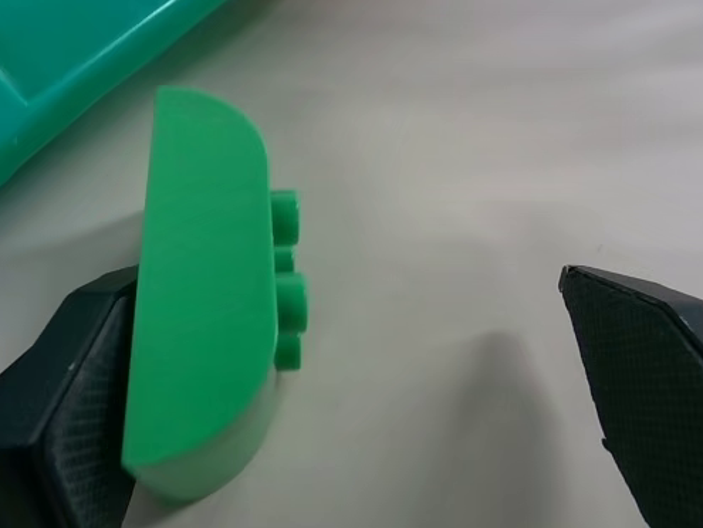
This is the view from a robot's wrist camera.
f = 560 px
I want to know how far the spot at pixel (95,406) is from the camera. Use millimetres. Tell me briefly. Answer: Maybe 64mm.
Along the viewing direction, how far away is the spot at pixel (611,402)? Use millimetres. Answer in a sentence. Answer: I'd say 84mm.
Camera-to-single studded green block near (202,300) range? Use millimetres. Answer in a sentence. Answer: The depth is 74mm.
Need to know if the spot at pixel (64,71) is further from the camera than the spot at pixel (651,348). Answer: yes
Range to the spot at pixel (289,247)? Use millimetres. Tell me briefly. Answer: 95mm, roughly.
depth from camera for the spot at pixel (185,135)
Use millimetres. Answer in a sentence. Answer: I'd say 89mm.
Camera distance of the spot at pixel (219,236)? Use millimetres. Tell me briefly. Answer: 79mm or so.
